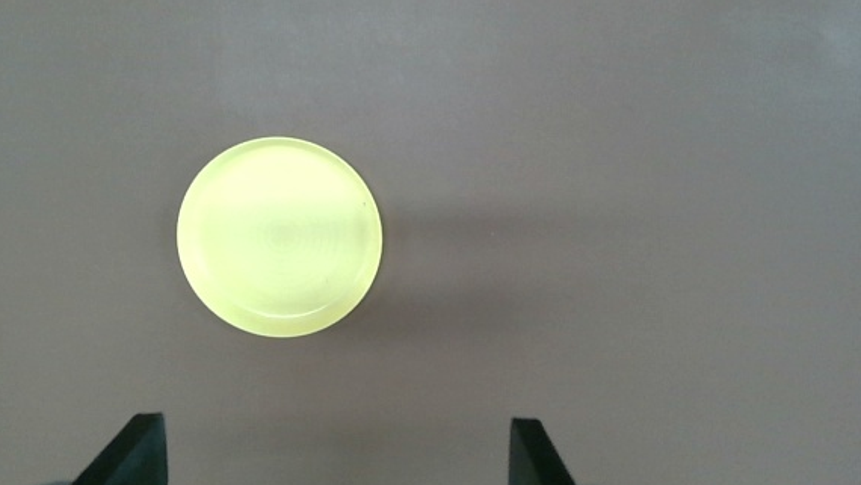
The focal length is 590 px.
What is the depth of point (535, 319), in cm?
56.3
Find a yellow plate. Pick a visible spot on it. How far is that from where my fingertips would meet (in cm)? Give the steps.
Where the fingertips would meet: pixel (342, 429), depth ≈ 16.4 cm
Yellow plate: pixel (278, 228), depth ≈ 54.3 cm
Ahead = object depth − fingertip depth = 54.3 − 16.4 = 37.9 cm
Right of the fingertips ≈ -8.4 cm
Down from the fingertips ≈ -4.9 cm
Distance = √(ahead² + right² + down²) = √(37.9² + (-8.4)² + (-4.9)²) = 39.1 cm
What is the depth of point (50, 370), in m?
0.564
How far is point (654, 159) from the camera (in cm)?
53.9
